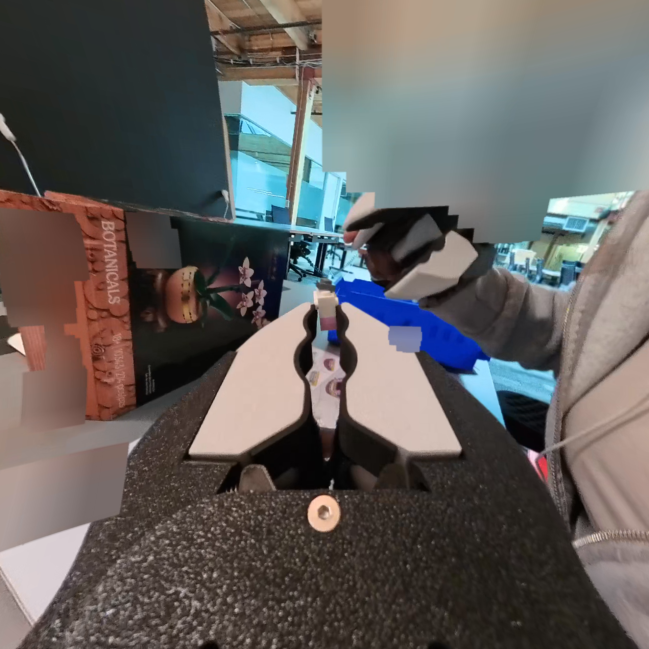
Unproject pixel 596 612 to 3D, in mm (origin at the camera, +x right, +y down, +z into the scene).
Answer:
(41, 44, 41)

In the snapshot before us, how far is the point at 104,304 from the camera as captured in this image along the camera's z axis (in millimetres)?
223

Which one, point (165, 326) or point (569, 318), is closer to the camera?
point (569, 318)

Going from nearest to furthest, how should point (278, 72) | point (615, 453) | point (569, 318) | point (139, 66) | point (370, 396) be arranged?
point (370, 396)
point (615, 453)
point (569, 318)
point (139, 66)
point (278, 72)

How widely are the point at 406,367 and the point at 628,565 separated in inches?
6.31

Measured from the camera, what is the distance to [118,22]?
0.31m

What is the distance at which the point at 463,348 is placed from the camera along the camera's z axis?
46.4 centimetres

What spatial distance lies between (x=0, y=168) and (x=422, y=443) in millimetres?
383

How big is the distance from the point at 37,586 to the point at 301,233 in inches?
124.78

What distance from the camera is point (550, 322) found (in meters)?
0.30

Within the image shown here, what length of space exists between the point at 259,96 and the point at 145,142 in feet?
18.42

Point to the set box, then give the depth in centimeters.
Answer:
[147, 309], 25.6 centimeters

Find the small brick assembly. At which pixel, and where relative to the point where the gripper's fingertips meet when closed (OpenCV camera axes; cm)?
(326, 309), offset (0.1, 0.2, -1.7)

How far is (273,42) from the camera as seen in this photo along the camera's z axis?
156.84 inches

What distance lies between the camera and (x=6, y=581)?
14.5 centimetres

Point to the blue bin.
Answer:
(404,323)

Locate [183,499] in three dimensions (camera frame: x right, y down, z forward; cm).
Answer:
(-2.9, 3.6, 5.6)

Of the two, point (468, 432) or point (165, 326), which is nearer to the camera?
point (468, 432)

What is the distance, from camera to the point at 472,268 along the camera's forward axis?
0.19 metres

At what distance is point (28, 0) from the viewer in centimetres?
24.5
